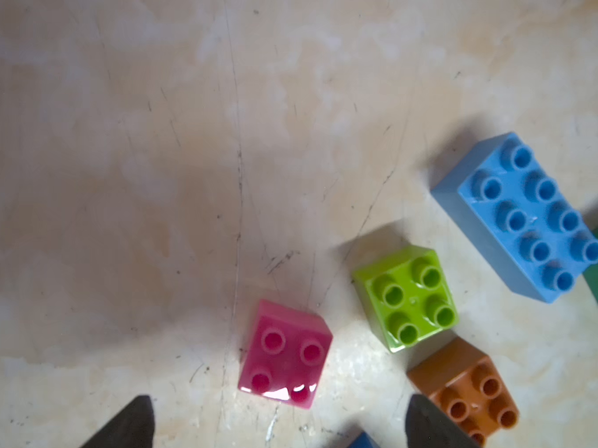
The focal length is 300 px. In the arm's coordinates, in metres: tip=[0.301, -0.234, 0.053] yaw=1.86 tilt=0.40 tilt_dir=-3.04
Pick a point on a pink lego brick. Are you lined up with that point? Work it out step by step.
Pink lego brick: pixel (292, 336)
Spot straight below the gripper: (274, 375)
Gap right in the picture ≈ 0.008 m
Gap up in the picture ≈ 0.013 m
Picture right, in the arm's axes = (cos(yaw), sin(yaw)) = (cos(1.86), sin(1.86)) = (-0.285, 0.958)
Picture up, in the arm's axes = (-sin(yaw), cos(yaw)) = (-0.958, -0.285)
Move = gap right * picture right + gap up * picture up = 0.008 * (-0.285, 0.958) + 0.013 * (-0.958, -0.285) = (-0.015, 0.004) m
Target = tip + move = (0.301, -0.234) + (-0.015, 0.004) = (0.286, -0.230) m
Distance to move = sqrt((-0.015)^2 + 0.004^2) = 0.016 m
Lined up (within 0.02 m)? 0.016 < 0.02, so yes
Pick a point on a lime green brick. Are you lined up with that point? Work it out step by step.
Lime green brick: pixel (401, 285)
Spot straight below the gripper: (274, 375)
Gap right in the picture ≈ 0.052 m
Gap up in the picture ≈ 0.032 m
Picture right, in the arm's axes = (cos(yaw), sin(yaw)) = (cos(1.86), sin(1.86)) = (-0.285, 0.958)
Picture up, in the arm's axes = (-sin(yaw), cos(yaw)) = (-0.958, -0.285)
Move = gap right * picture right + gap up * picture up = 0.052 * (-0.285, 0.958) + 0.032 * (-0.958, -0.285) = (-0.045, 0.041) m
Target = tip + move = (0.301, -0.234) + (-0.045, 0.041) = (0.256, -0.193) m
Distance to move = sqrt((-0.045)^2 + 0.041^2) = 0.061 m
Lined up (within 0.02 m)? 0.061 >= 0.02, so no
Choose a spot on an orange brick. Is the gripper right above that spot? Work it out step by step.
Orange brick: pixel (457, 377)
Spot straight below the gripper: (274, 375)
Gap right in the picture ≈ 0.079 m
Gap up in the picture ≈ -0.006 m
Picture right, in the arm's axes = (cos(yaw), sin(yaw)) = (cos(1.86), sin(1.86)) = (-0.285, 0.958)
Picture up, in the arm's axes = (-sin(yaw), cos(yaw)) = (-0.958, -0.285)
Move = gap right * picture right + gap up * picture up = 0.079 * (-0.285, 0.958) + (-0.006) * (-0.958, -0.285) = (-0.017, 0.077) m
Target = tip + move = (0.301, -0.234) + (-0.017, 0.077) = (0.284, -0.157) m
Distance to move = sqrt((-0.017)^2 + 0.077^2) = 0.079 m
Lined up (within 0.02 m)? 0.079 >= 0.02, so no
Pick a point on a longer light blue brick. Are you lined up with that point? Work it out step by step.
Longer light blue brick: pixel (504, 202)
Spot straight below the gripper: (274, 375)
Gap right in the picture ≈ 0.094 m
Gap up in the picture ≈ 0.064 m
Picture right, in the arm's axes = (cos(yaw), sin(yaw)) = (cos(1.86), sin(1.86)) = (-0.285, 0.958)
Picture up, in the arm's axes = (-sin(yaw), cos(yaw)) = (-0.958, -0.285)
Move = gap right * picture right + gap up * picture up = 0.094 * (-0.285, 0.958) + 0.064 * (-0.958, -0.285) = (-0.088, 0.072) m
Target = tip + move = (0.301, -0.234) + (-0.088, 0.072) = (0.213, -0.162) m
Distance to move = sqrt((-0.088)^2 + 0.072^2) = 0.114 m
Lined up (within 0.02 m)? 0.114 >= 0.02, so no
